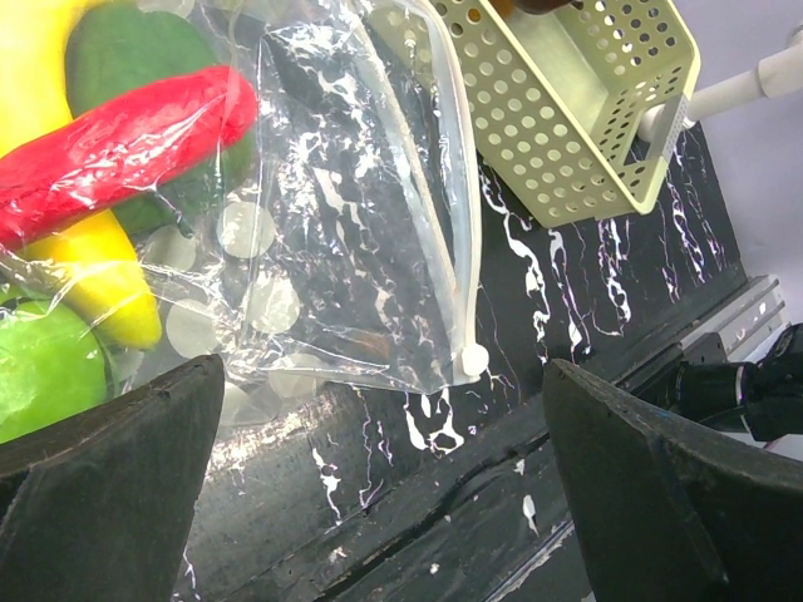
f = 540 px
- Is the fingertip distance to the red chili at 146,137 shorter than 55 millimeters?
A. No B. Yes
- A
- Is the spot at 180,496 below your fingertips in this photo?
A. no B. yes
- B
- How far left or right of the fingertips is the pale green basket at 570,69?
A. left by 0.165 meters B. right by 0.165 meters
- B
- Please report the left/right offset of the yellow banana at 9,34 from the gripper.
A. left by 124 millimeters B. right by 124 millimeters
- A
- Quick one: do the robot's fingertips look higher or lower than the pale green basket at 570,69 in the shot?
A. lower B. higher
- A
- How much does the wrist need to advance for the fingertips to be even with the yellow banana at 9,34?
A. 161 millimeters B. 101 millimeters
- B
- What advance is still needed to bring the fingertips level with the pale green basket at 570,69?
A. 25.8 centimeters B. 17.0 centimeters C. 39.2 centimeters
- C
